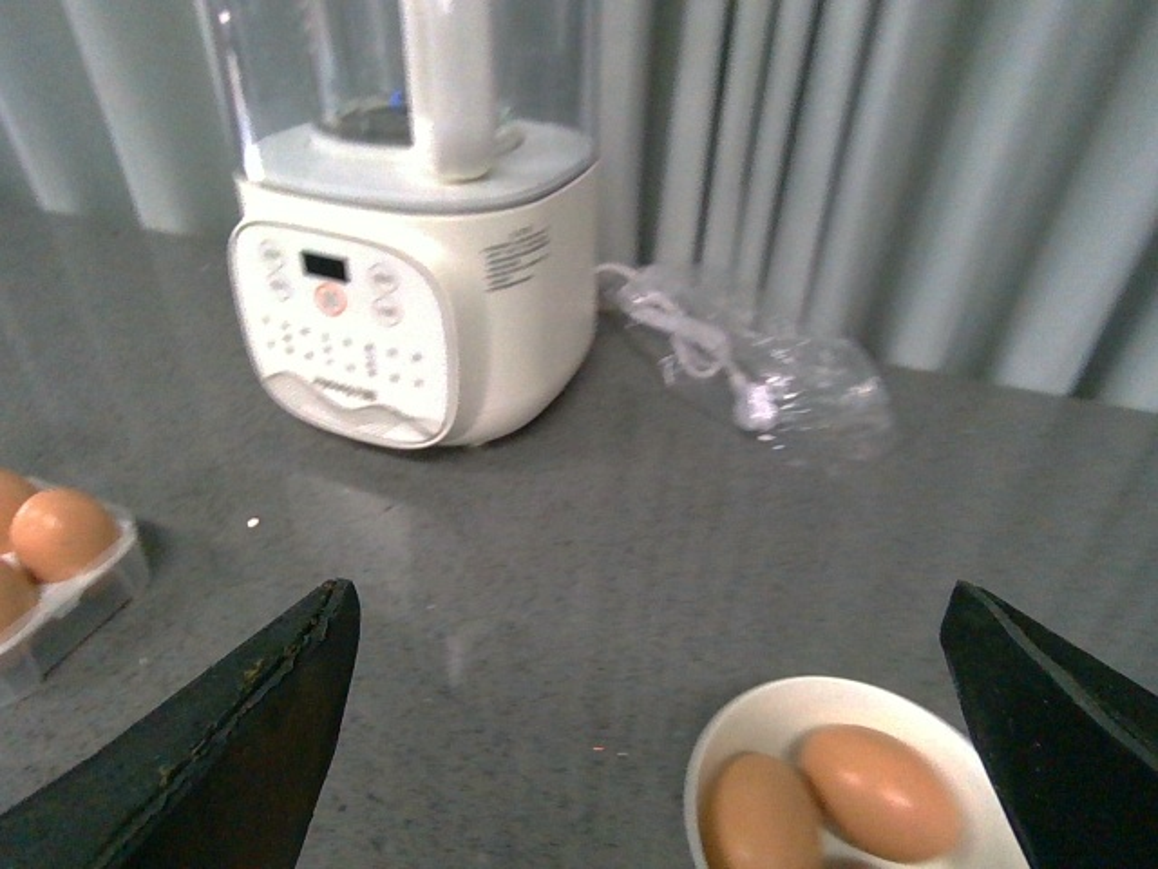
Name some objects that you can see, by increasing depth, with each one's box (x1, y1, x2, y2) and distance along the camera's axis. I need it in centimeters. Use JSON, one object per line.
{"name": "brown egg", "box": [700, 753, 823, 869], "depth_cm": 27.1}
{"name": "brown egg", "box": [798, 724, 963, 864], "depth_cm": 28.3}
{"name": "brown egg", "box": [0, 559, 38, 639], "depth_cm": 34.7}
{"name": "brown egg", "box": [11, 489, 119, 583], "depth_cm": 36.4}
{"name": "clear plastic egg tray", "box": [0, 501, 150, 706], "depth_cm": 36.9}
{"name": "brown egg", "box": [0, 467, 36, 554], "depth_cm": 38.5}
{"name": "clear plastic bag", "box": [601, 266, 896, 460], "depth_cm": 60.6}
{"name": "white power cord", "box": [595, 263, 780, 433], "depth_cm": 62.5}

